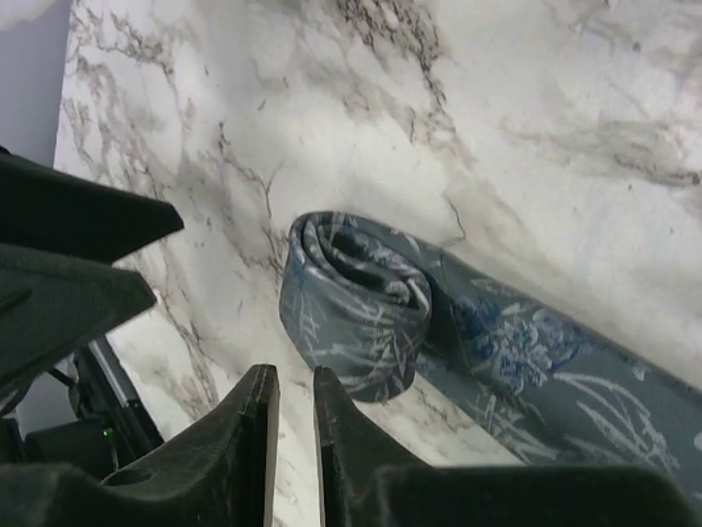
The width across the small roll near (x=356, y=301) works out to 5.5 cm.
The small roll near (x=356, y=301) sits 15.7 cm from the camera.
